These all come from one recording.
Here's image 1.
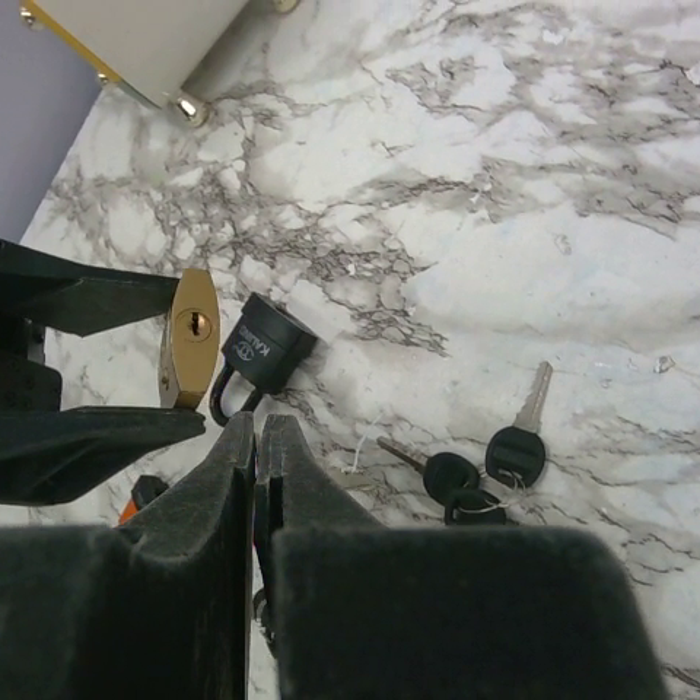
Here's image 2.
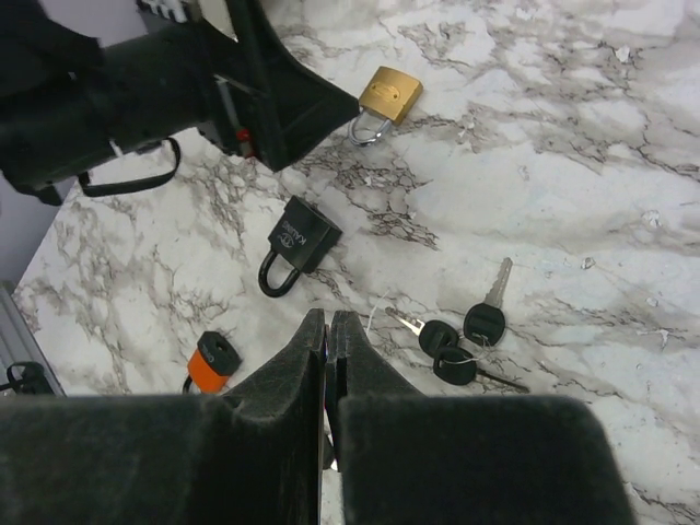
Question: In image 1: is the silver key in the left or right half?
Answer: right

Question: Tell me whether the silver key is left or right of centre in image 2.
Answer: right

